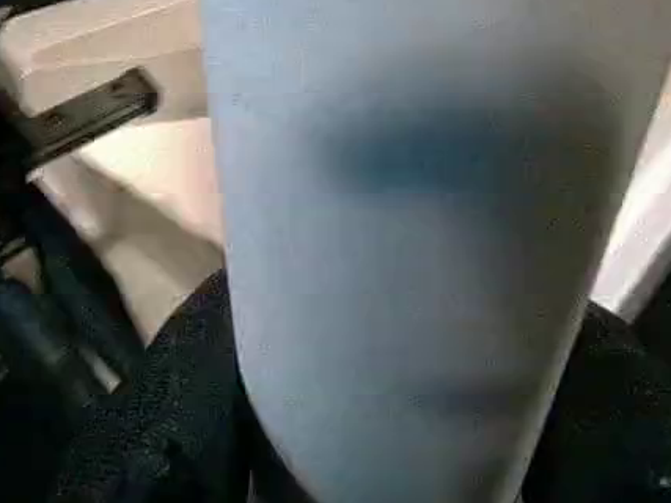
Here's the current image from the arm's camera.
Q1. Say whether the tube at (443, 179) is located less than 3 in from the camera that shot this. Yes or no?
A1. Yes

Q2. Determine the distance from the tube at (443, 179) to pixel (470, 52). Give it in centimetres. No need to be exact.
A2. About 1 cm

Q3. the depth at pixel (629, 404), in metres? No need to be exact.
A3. About 0.07 m

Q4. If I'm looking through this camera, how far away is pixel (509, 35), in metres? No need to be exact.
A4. About 0.04 m

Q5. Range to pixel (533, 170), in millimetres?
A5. About 49 mm

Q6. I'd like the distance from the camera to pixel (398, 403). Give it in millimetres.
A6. About 61 mm

